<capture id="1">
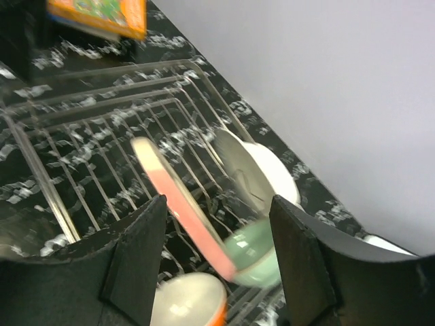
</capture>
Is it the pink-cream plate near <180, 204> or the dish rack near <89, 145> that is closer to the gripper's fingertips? the pink-cream plate
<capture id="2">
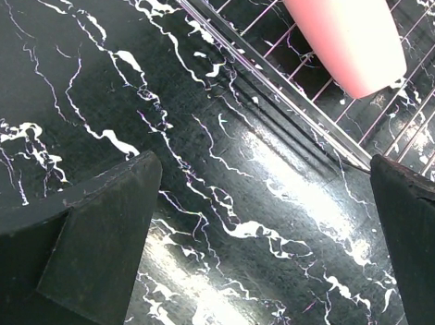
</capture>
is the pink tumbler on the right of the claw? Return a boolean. true
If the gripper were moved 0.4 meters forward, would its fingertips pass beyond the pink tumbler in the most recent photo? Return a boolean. true
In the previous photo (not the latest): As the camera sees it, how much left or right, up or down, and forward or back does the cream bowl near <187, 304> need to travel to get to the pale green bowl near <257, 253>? right by 0.098 meters / up by 0.046 meters / forward by 0.057 meters
